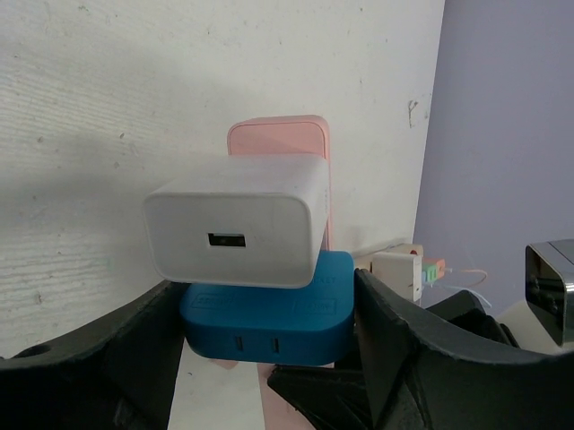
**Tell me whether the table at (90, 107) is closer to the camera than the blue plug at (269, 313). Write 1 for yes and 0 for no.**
0

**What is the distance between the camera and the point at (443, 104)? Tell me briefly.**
Somewhere near 26.6 inches.

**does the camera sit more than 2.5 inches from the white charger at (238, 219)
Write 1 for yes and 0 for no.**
1

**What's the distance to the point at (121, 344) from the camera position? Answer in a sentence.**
It's 3.2 inches away.

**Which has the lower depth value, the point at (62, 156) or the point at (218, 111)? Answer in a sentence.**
The point at (62, 156) is nearer.

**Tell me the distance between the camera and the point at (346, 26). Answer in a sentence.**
It's roughly 15.5 inches from the lens.

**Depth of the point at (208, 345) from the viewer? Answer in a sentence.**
I'd say 4.6 inches.

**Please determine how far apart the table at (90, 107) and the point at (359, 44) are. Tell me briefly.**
Looks like 13.0 inches.

